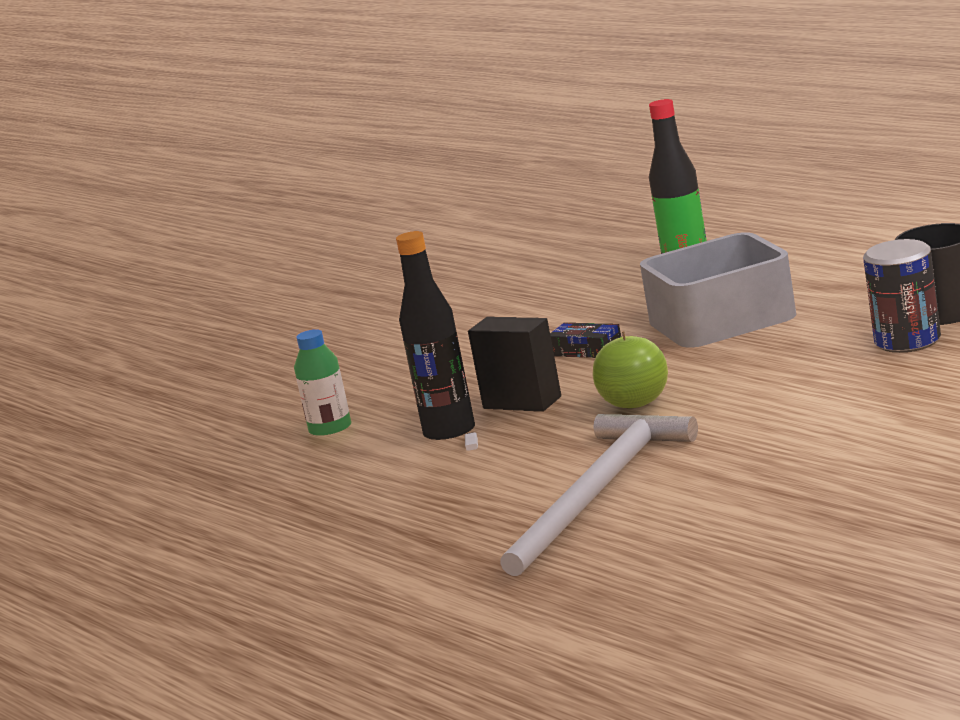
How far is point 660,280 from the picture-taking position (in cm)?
256.1

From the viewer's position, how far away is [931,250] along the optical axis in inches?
95.98

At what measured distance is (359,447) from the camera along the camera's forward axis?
2447mm

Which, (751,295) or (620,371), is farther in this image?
(751,295)

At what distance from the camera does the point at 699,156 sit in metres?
3.298

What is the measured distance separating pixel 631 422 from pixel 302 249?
1037 mm

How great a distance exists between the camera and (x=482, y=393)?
2.479 metres

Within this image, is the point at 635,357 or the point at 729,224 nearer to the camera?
the point at 635,357

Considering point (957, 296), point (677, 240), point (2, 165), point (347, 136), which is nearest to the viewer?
point (957, 296)

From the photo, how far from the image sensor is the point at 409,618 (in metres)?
2.025

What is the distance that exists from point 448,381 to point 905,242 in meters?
0.532

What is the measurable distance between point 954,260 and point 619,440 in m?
0.470

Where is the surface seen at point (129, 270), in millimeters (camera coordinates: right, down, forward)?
(-531, -136, 3292)

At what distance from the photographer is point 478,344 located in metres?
2.454

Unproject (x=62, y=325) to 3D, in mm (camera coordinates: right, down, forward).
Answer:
(-594, -49, 3091)

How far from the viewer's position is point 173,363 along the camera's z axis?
9.328ft

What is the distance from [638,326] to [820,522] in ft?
2.095
